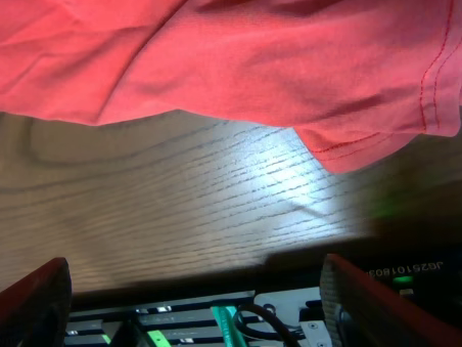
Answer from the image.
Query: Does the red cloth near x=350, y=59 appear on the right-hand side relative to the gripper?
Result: Yes
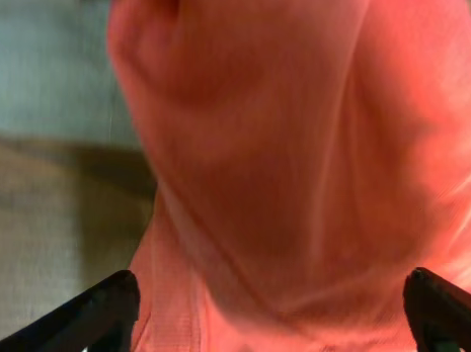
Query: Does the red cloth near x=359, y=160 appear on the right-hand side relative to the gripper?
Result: Yes
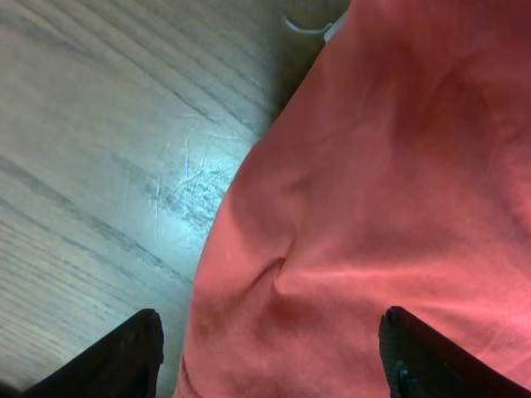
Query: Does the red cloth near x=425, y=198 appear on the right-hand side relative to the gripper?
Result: Yes
